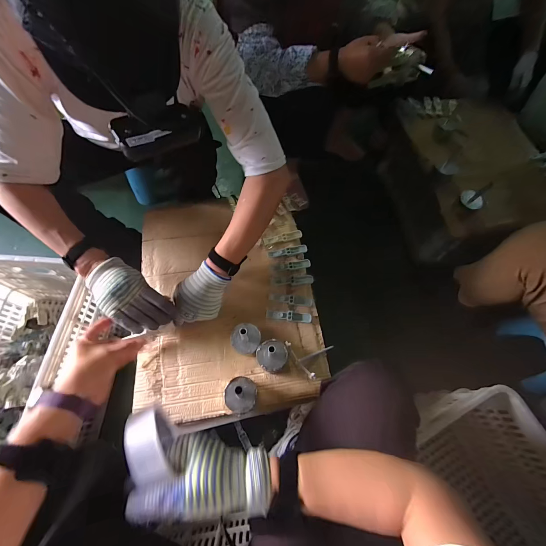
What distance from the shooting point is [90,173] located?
858 mm

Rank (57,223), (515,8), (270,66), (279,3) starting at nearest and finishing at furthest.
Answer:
(57,223) → (270,66) → (279,3) → (515,8)

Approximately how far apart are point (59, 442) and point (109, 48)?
0.45 meters

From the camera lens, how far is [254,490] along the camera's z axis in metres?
0.29

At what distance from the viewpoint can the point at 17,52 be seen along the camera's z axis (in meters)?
0.38

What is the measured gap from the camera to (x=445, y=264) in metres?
1.04

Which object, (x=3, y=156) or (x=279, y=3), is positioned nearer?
(x=3, y=156)

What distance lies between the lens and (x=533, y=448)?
642 mm

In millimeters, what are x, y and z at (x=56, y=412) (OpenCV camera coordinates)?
(-246, 159, 302)

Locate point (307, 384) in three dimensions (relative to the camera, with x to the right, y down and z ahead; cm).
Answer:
(7.2, 22.9, 54.6)

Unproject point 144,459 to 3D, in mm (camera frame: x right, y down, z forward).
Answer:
(-142, 206, 293)

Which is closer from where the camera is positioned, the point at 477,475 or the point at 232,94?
the point at 232,94

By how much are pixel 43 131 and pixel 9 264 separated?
1.474 feet

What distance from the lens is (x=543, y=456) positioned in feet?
2.06

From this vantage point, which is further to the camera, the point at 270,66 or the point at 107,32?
the point at 270,66

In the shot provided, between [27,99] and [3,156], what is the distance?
0.12 m

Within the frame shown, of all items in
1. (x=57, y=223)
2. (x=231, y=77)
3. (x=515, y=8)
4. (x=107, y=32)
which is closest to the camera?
(x=107, y=32)

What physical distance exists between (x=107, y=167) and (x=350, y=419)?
1010 mm

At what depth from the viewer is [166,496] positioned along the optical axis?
10.91 inches

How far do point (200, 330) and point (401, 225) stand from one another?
3.746 ft

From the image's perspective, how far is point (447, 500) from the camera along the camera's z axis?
284 mm

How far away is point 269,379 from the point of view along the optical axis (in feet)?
1.82

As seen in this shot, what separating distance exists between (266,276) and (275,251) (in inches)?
2.86
